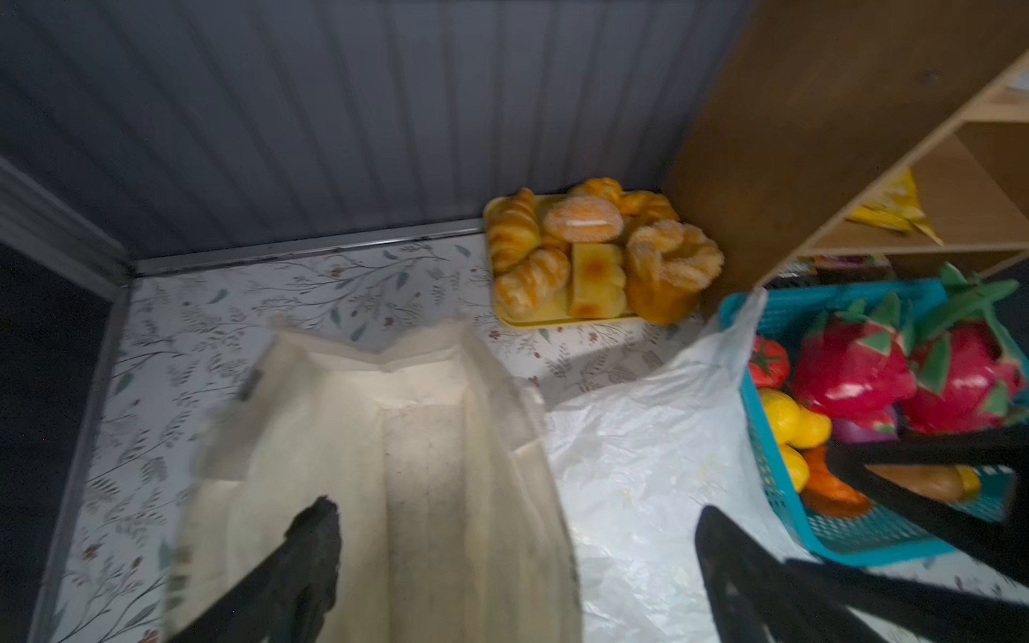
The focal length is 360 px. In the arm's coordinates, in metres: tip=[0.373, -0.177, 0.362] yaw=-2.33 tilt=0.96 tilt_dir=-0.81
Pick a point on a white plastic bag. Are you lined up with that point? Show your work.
White plastic bag: pixel (641, 462)
Going straight down, the gripper lands at: (488, 530)
Gap right in the image ≈ 0.151 m
Gap up in the image ≈ 0.055 m
Image right, in the arm's axes = (cos(yaw), sin(yaw)) = (cos(-2.33), sin(-2.33)) = (-0.688, -0.725)
Image up, in the arm's axes = (-sin(yaw), cos(yaw)) = (0.725, -0.688)
Move = gap right × image right + gap up × image up = 0.151 × (-0.688, -0.725) + 0.055 × (0.725, -0.688) = (-0.064, -0.147) m
Target = tip + move = (0.373, -0.177) + (-0.064, -0.147) = (0.309, -0.324) m
Length of the move = √((-0.064)² + (-0.147)²) = 0.160 m
Lined up (within 0.02 m)? 0.160 ≥ 0.02, so no
